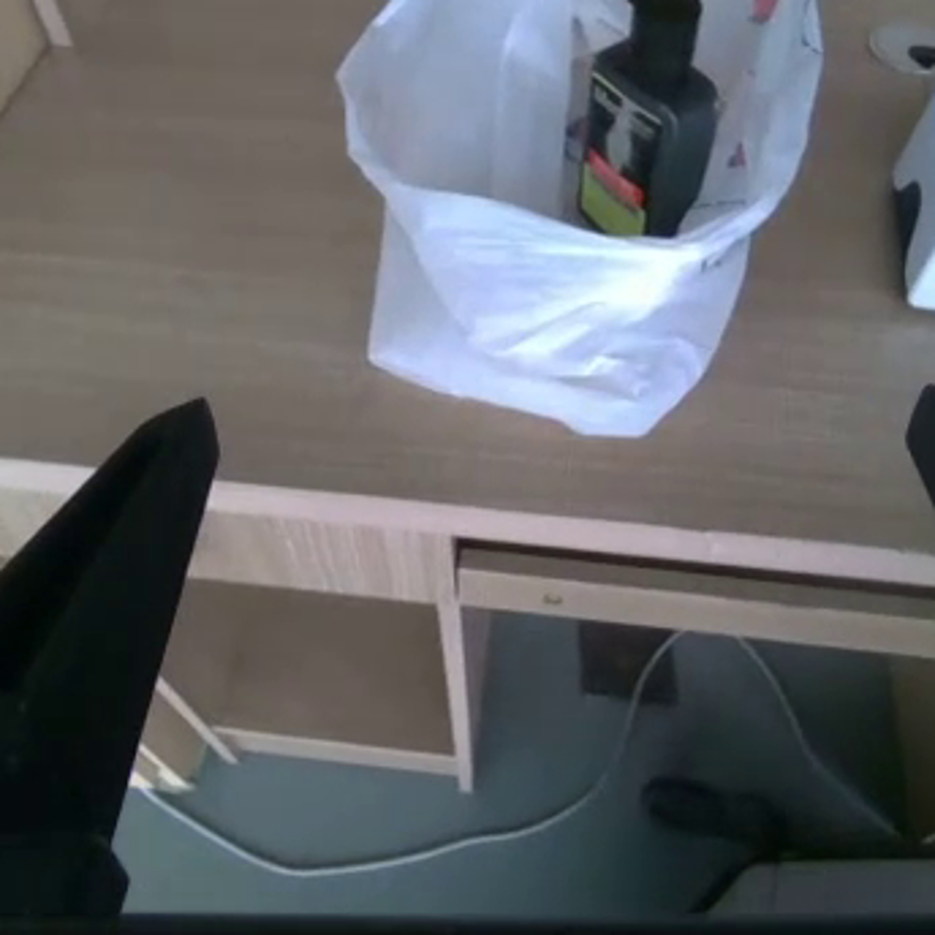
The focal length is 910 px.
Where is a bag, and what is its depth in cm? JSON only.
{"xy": [544, 319], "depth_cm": 35.7}
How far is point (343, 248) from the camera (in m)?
0.483
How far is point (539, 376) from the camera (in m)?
0.366
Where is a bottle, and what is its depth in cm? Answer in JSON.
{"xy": [653, 93], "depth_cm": 40.2}
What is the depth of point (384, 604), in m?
0.976
